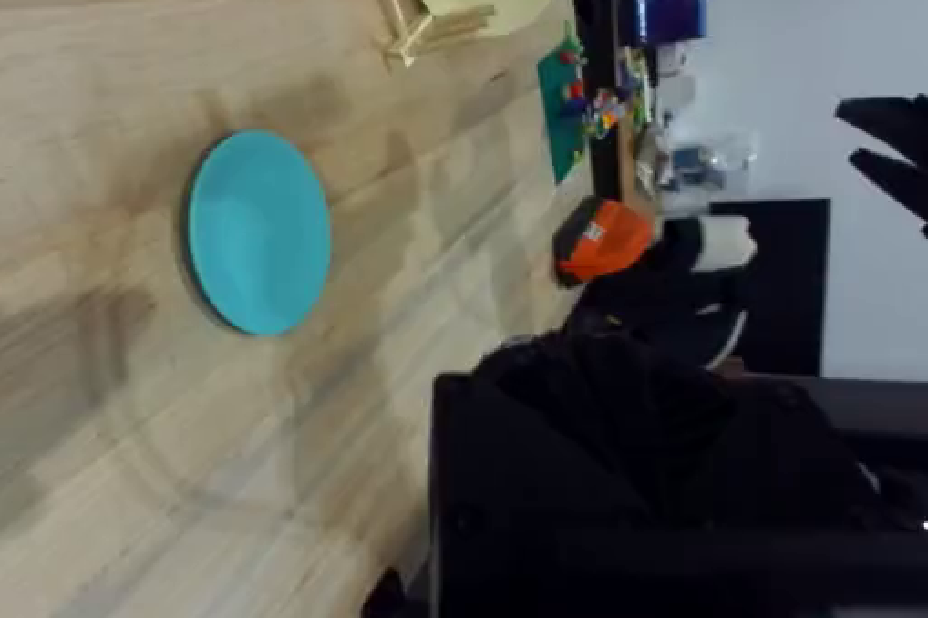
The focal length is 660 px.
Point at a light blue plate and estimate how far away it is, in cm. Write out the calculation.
Position in the image: (257, 210)
Endpoints: (251, 131), (266, 335)
Span in the image = √((266 − 251)² + (335 − 131)²) = 205 px
True span ≈ 11.4 cm
Depth = focal length × true span / span in the image = 660 × 11.4 / 205 = 36.7 cm
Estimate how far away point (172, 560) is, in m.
0.326
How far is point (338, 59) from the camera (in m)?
0.449
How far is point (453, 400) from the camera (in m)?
0.155
